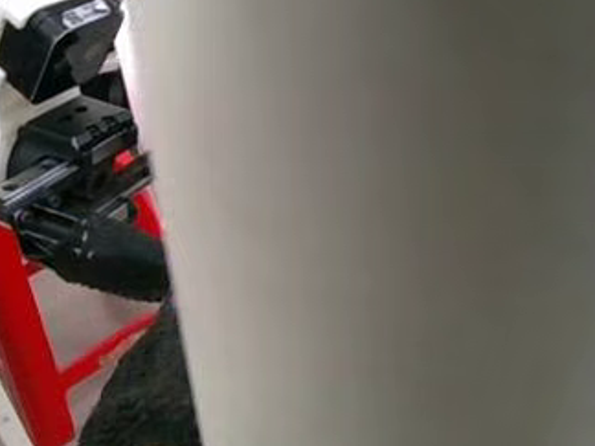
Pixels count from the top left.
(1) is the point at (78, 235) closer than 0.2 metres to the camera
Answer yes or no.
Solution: no
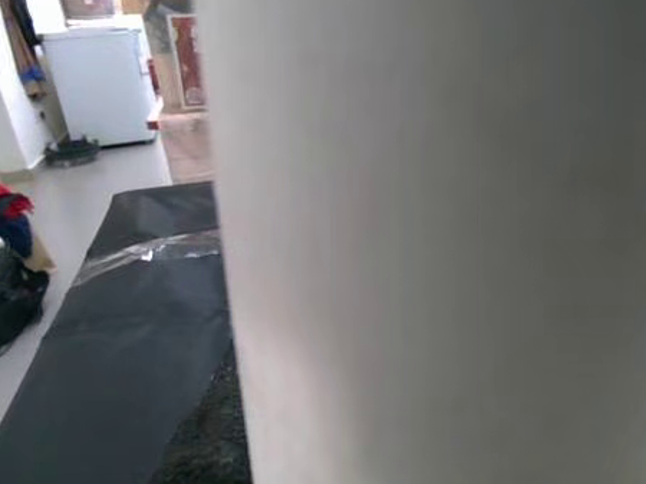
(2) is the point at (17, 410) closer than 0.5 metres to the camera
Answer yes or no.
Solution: yes
